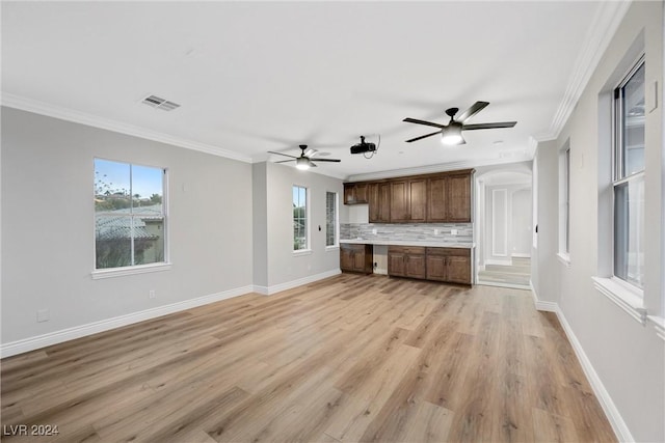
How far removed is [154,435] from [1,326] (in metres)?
2.51

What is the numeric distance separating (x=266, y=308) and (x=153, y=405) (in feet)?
7.77

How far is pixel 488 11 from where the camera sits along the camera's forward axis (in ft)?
5.63

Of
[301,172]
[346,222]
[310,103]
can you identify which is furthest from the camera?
[346,222]

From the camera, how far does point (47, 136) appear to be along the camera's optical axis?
3119 millimetres

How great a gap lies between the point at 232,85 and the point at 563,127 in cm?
415

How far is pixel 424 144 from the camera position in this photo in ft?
15.2

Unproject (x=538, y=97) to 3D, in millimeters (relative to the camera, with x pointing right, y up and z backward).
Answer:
(2213, 1338, -2904)

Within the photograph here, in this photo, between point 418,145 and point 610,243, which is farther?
point 418,145

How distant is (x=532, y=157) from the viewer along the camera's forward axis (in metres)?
5.12

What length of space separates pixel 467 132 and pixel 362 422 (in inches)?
159

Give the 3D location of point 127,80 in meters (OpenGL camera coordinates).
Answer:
(-1.94, 1.33, -2.56)

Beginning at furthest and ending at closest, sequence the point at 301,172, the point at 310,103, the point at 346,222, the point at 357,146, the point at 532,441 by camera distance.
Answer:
the point at 346,222 → the point at 301,172 → the point at 357,146 → the point at 310,103 → the point at 532,441

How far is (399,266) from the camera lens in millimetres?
6547

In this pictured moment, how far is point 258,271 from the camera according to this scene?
5488 millimetres

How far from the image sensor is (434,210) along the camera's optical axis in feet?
20.6

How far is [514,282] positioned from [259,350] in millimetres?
5754

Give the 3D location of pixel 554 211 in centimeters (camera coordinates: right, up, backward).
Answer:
(334, 16, -407)

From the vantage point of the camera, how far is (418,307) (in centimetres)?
440

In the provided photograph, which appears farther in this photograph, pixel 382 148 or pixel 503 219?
pixel 503 219

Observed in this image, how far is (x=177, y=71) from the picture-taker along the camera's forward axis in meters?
2.39

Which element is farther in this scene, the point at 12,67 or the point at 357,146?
the point at 357,146

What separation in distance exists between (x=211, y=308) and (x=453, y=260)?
4.83 m
